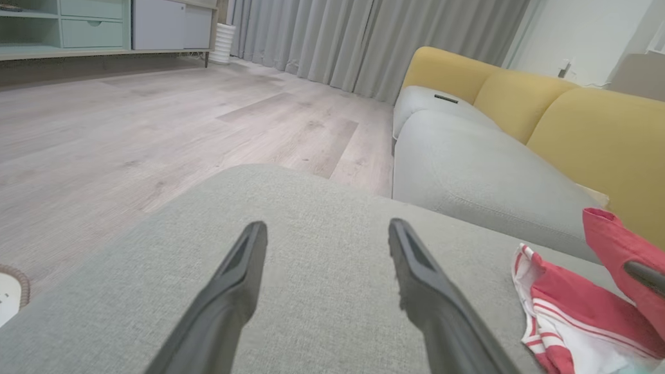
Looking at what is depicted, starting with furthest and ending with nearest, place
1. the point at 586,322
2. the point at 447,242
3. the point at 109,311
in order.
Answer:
the point at 447,242, the point at 586,322, the point at 109,311

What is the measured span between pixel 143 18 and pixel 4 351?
2294mm

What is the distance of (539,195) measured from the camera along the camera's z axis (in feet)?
2.511

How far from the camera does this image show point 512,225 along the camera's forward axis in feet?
2.225

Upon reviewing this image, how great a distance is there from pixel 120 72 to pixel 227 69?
1.132 meters

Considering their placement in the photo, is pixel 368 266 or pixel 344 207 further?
pixel 344 207

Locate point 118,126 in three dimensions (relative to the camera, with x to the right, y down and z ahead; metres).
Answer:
(-0.908, -0.256, 1.308)

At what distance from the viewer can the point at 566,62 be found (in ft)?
6.855

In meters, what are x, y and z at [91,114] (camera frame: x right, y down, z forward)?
(-1.060, -0.319, 1.343)

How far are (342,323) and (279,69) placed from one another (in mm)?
3939

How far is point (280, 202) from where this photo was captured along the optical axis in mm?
403

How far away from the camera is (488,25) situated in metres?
3.312

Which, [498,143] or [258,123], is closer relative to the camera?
[498,143]

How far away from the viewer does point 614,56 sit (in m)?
1.634

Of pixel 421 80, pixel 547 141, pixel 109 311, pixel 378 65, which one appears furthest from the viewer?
pixel 378 65

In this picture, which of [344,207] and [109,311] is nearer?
[109,311]

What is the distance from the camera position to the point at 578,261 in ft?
1.550

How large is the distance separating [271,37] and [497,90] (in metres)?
2.602

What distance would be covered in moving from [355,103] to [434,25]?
4.063 ft

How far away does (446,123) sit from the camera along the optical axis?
1300 millimetres

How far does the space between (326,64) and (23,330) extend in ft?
12.591

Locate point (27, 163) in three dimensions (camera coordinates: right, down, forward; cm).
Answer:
(-94.2, -7.4, 91.8)

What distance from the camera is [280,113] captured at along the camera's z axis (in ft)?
6.989
